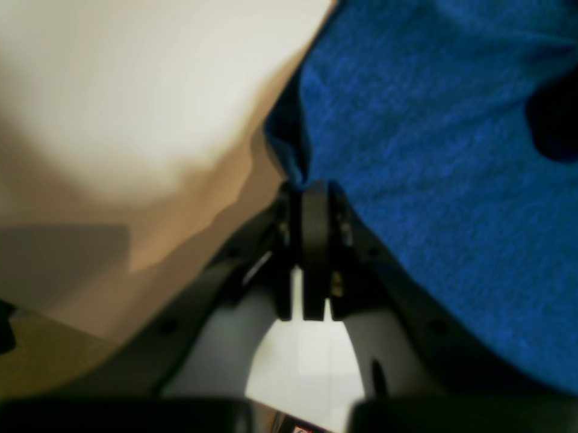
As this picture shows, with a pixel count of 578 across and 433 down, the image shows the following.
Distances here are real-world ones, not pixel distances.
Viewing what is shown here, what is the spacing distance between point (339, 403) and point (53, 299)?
0.115m

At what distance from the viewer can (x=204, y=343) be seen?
6.4 cm

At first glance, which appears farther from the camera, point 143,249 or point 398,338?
point 143,249

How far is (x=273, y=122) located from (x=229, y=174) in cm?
2.5

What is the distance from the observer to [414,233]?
0.140m

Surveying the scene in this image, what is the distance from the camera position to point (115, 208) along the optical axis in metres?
0.121

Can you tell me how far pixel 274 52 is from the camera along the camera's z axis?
4.82 inches

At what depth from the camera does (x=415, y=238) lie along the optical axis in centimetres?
14.0

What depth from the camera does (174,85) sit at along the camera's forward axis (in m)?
0.121

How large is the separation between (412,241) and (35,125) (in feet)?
0.492

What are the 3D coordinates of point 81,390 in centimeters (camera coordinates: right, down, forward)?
(-3.2, 2.7, 5.2)

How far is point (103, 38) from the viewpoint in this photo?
0.119 meters

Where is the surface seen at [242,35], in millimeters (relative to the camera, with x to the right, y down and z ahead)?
(-17, -67, 121)

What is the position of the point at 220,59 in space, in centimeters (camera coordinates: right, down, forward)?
(-2.5, -5.7, 12.1)

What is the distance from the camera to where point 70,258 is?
0.395ft

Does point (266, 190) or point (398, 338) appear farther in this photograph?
point (266, 190)

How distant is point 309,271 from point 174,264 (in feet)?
0.180

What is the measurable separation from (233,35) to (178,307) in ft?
0.327

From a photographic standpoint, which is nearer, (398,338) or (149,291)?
(398,338)

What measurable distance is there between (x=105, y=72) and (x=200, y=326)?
103 mm

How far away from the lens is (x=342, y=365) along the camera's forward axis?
0.428 feet
